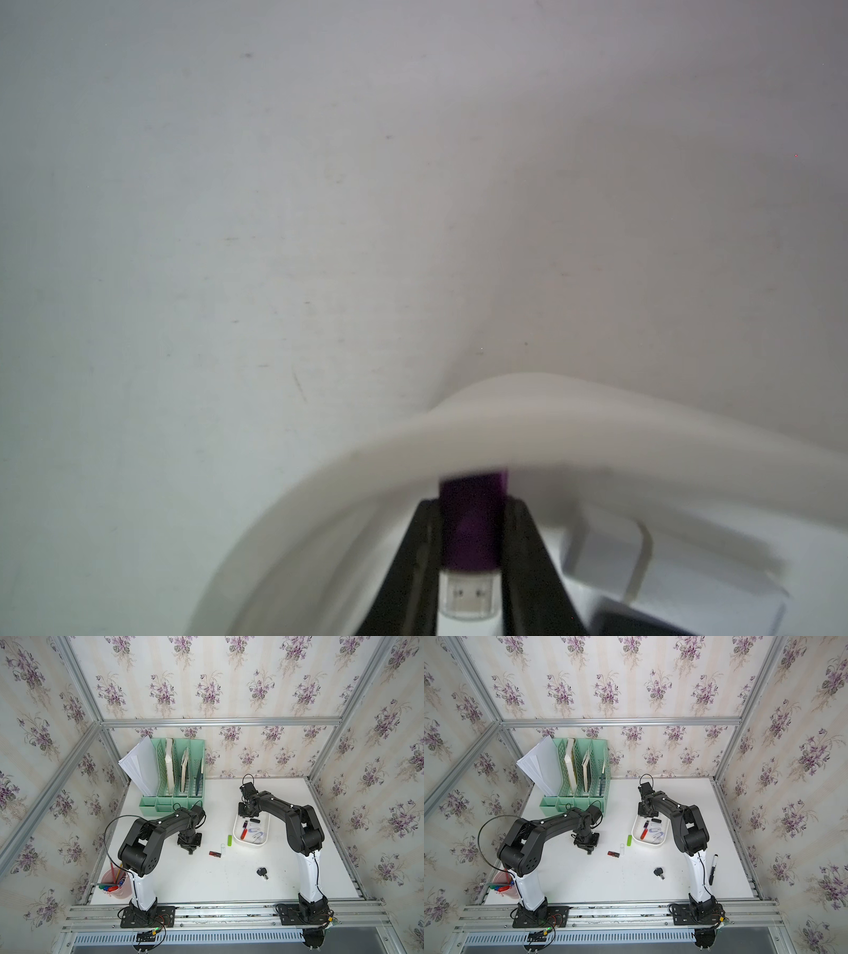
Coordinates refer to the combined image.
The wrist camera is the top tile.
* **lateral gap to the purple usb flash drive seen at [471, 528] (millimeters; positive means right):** 3
